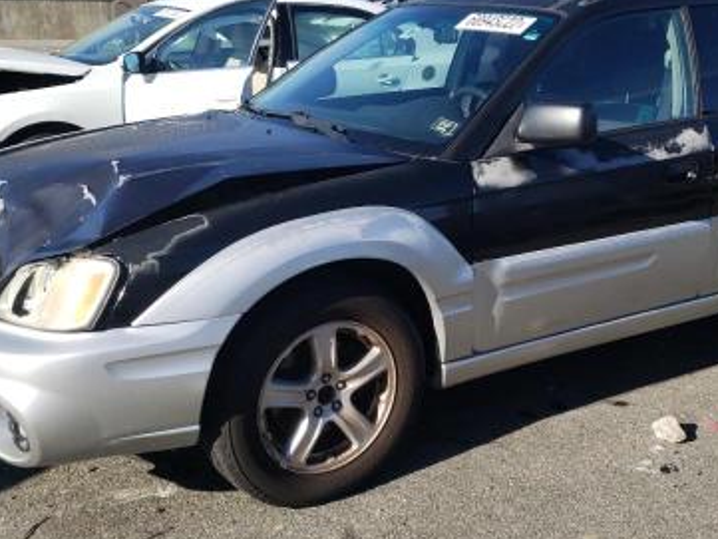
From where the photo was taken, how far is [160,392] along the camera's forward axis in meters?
3.19

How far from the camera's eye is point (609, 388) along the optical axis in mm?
4632

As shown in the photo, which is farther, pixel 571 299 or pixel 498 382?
pixel 498 382

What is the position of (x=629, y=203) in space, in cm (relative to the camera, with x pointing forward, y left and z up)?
(408, -109, 26)

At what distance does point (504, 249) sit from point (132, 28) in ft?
17.6

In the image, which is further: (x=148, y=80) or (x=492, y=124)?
(x=148, y=80)

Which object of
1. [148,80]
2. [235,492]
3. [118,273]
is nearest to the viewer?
[118,273]

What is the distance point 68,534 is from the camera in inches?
135

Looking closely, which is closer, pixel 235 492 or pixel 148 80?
pixel 235 492

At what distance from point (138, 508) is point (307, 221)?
114 cm

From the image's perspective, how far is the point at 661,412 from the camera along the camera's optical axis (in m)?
4.38

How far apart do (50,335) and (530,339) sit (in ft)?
5.84

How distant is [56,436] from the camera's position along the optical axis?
313 cm

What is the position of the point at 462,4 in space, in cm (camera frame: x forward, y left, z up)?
(463, -47, 121)

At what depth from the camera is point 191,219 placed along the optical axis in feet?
10.7

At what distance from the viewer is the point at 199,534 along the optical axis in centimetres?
343

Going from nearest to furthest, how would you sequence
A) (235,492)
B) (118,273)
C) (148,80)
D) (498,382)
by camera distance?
(118,273)
(235,492)
(498,382)
(148,80)

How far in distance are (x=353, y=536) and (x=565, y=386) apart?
1606 millimetres

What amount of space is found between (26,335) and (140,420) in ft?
1.38

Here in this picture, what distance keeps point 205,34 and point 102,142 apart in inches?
161

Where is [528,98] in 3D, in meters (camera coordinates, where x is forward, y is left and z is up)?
(3.92, -0.65, 0.66)

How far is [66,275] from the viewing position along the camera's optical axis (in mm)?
3184

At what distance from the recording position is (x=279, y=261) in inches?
129
